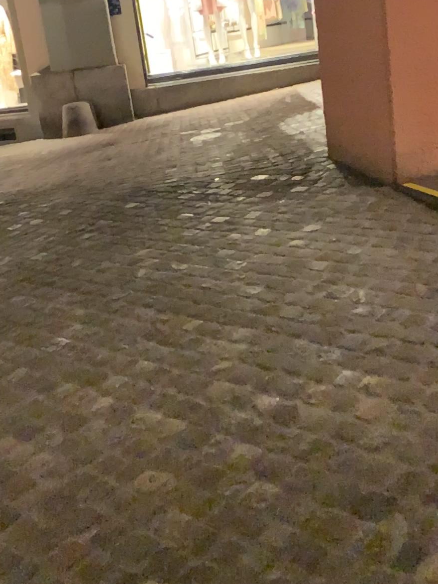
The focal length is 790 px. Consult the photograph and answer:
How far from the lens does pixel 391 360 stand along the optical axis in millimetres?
2541

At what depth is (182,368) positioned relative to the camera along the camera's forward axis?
2811mm

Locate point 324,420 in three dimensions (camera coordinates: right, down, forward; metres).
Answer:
(0.31, 0.37, 2.33)

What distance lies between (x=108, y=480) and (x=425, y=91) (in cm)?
279

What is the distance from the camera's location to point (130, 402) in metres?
2.68

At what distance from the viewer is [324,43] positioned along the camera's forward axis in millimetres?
4451

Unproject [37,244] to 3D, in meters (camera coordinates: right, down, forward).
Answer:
(-1.03, -0.27, 4.48)

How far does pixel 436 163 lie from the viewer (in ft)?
13.9

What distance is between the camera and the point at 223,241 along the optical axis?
12.9 ft

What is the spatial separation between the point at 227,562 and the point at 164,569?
0.50 feet

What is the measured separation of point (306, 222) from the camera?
3.95 m

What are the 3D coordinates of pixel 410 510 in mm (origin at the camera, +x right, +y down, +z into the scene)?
(454, 514, 1913)

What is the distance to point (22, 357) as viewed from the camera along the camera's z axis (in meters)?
3.18

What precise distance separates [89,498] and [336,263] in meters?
1.58

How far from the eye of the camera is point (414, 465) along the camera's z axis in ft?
6.75
